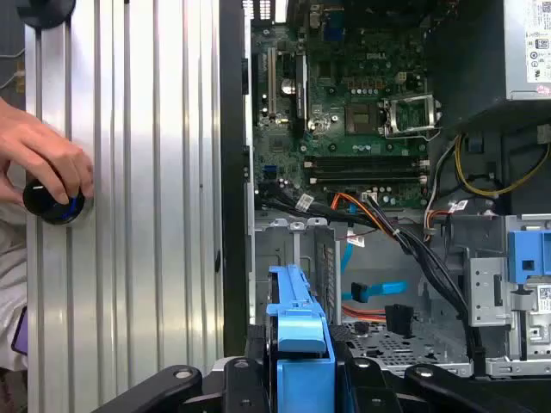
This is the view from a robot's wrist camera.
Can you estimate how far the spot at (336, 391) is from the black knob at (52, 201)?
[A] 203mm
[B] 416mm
B
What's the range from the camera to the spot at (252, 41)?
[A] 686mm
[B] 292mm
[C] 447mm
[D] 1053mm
C
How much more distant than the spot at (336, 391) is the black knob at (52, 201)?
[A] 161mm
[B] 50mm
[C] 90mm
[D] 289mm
D
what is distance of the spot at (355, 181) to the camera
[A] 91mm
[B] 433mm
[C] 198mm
B
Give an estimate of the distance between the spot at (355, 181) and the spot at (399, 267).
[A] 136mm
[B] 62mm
A
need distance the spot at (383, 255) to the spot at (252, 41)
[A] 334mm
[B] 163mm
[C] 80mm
A
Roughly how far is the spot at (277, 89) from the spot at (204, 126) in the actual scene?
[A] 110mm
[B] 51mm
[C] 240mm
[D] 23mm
A
